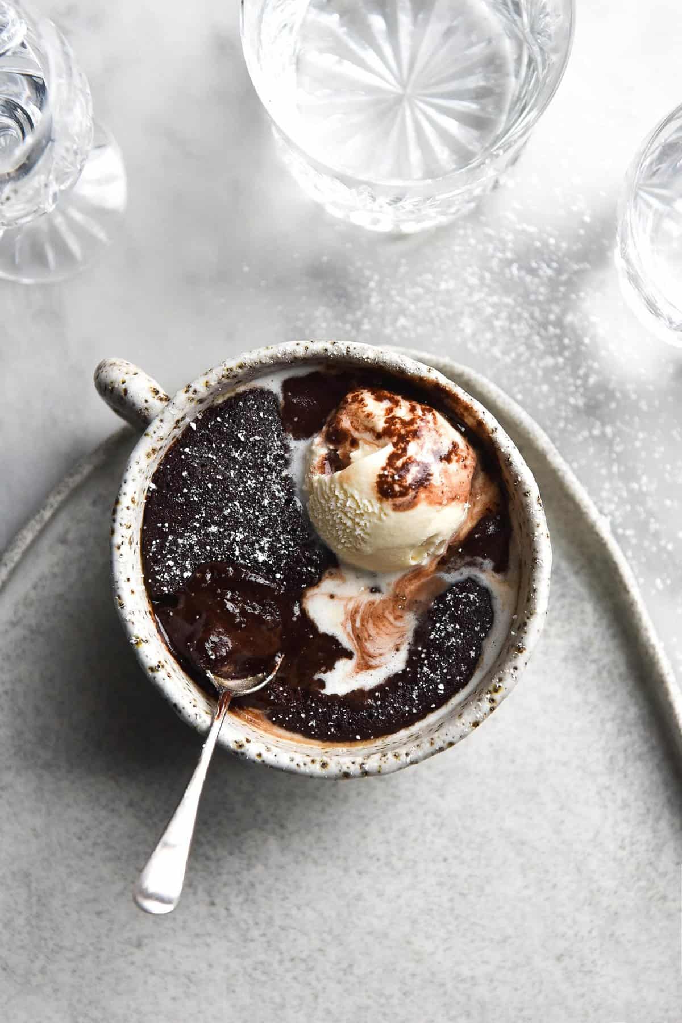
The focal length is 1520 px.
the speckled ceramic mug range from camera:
39 centimetres
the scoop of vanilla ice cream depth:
39 centimetres
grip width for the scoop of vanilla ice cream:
5 centimetres
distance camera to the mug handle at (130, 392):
40 centimetres
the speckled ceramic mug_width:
11 centimetres
